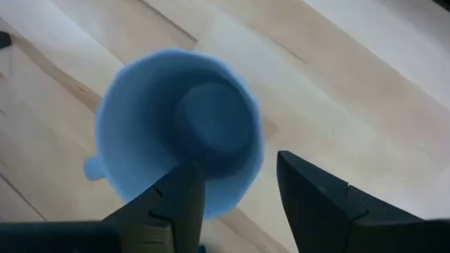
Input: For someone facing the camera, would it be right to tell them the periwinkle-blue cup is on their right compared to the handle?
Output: no
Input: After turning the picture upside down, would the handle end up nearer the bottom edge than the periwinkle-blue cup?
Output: no
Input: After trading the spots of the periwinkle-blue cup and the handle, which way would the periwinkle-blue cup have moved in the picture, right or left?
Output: left
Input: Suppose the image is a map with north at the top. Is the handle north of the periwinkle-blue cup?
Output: no
